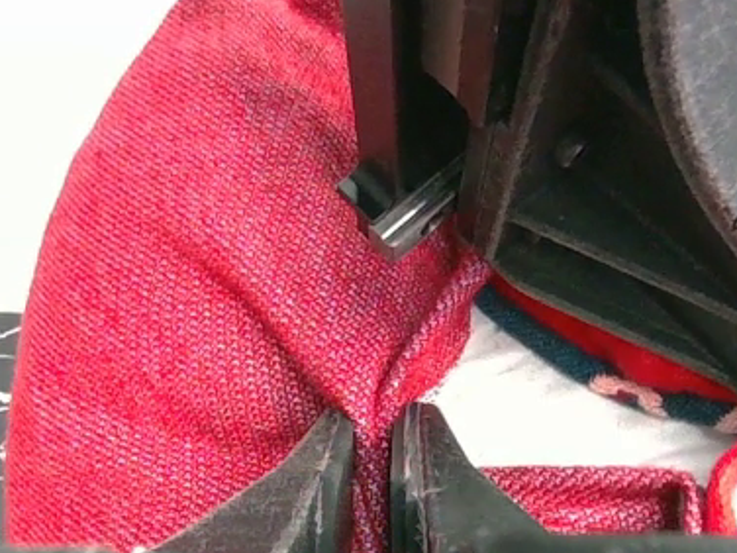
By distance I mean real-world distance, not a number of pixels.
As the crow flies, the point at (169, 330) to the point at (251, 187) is 3.2 cm.
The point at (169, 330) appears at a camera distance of 14.6 cm.
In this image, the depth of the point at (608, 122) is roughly 11.2 cm.
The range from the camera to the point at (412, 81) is 11.0 cm.
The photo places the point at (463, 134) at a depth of 12.6 cm.
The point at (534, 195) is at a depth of 12.3 cm.
